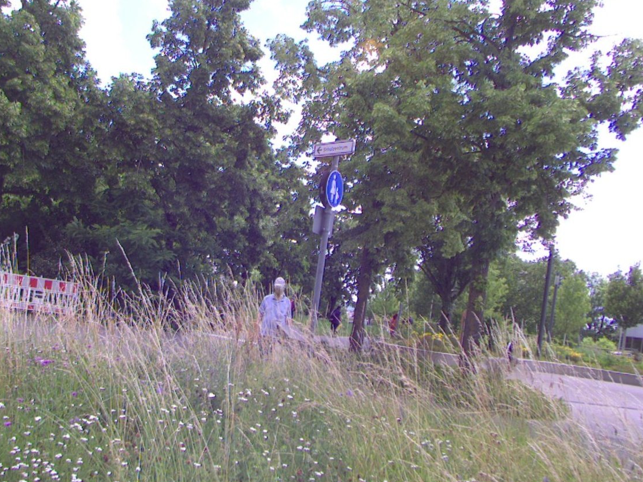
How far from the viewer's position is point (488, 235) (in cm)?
1216

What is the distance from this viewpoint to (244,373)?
5.21 meters

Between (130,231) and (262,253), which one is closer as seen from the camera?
(130,231)

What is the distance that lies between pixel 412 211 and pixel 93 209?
34.8 feet

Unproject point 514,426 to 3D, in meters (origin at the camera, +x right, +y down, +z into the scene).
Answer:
(1.57, 1.48, 4.90)

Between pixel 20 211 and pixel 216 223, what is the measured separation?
21.7ft

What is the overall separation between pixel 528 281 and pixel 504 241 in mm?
66695

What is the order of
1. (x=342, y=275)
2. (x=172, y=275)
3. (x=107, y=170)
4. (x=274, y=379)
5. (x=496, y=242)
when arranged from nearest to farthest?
(x=274, y=379), (x=496, y=242), (x=172, y=275), (x=107, y=170), (x=342, y=275)

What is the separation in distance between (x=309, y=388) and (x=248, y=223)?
48.7 feet

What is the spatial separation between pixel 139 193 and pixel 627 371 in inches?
929

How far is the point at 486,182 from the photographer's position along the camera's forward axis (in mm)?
12151

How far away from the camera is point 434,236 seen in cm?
1518

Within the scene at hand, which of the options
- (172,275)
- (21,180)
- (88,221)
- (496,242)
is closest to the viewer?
(496,242)

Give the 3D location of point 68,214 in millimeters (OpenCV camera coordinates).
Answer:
(-9515, -997, 20628)

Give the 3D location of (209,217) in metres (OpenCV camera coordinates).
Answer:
(-3.74, -0.74, 18.86)

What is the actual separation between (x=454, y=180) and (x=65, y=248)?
36.0ft

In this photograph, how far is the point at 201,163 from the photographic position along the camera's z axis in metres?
18.0

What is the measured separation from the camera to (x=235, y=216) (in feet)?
67.6

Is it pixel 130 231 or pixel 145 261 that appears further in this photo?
pixel 145 261

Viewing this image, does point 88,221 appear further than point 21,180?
Yes

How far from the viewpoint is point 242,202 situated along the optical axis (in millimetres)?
18523

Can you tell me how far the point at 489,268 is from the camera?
12.7 metres

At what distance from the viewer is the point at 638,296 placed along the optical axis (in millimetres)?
33460
